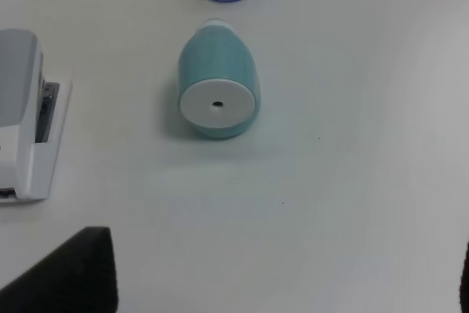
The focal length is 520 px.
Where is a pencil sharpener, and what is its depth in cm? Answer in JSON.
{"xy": [216, 90], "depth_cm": 39.4}
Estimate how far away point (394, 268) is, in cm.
38.7
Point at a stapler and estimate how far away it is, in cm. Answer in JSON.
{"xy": [22, 126], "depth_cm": 39.4}
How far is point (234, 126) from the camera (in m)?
0.440
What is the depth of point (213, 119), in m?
0.424
